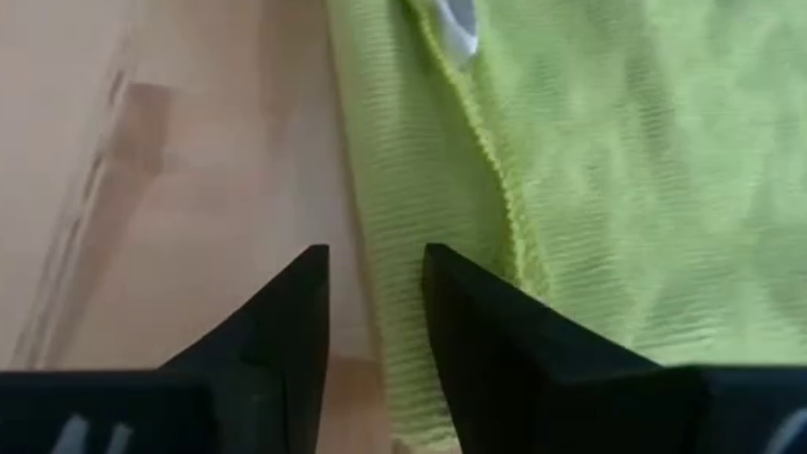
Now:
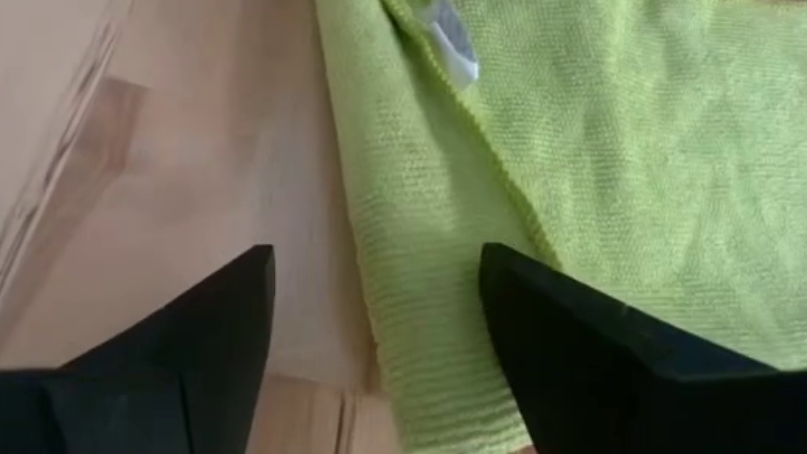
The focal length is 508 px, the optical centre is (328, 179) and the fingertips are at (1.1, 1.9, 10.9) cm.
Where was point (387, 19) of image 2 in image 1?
out of view
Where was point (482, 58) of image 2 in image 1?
[506, 18]
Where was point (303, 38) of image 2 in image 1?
[321, 22]
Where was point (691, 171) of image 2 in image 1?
[752, 108]
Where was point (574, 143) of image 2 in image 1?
[617, 93]
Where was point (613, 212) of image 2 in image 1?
[666, 160]
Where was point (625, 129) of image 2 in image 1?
[672, 72]
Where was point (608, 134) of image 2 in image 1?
[653, 79]
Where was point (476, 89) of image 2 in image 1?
[494, 55]
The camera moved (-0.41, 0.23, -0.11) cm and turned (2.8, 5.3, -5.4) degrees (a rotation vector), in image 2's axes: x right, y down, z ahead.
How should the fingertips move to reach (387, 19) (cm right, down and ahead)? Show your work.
In image 1: out of view, so can't triangulate
Estimated depth ≈ 14.0 cm
Right of the camera = (x − centre x) × depth ÷ focal length = (387 − 328) × 14.0 ÷ 508 = 1.6 cm
Down from the camera = (y − centre y) × depth ÷ focal length = (19 − 179) × 14.0 ÷ 508 = -4.4 cm
From the fingertips = (right, down, depth) − fingertips = (1.6, -4.4, 14.0) − (1.1, 1.9, 10.9) = (0.5, -6.3, 3.1) cm
Between the fingers? no
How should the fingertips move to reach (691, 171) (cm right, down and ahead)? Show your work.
In image 1: (752, 108)
Lens distortion: small, but there's too little parallax to triangulate reliably
Estimated depth ≈ 16.2 cm
Right of the camera = (x − centre x) × depth ÷ focal length = (691 − 328) × 16.2 ÷ 508 = 11.6 cm
Down from the camera = (y − centre y) × depth ÷ focal length = (171 − 179) × 16.2 ÷ 508 = -0.3 cm
From the fingertips = (right, down, depth) − fingertips = (11.6, -0.3, 16.2) − (1.1, 1.9, 10.9) = (10.5, -2.2, 5.3) cm
Between the fingers? no
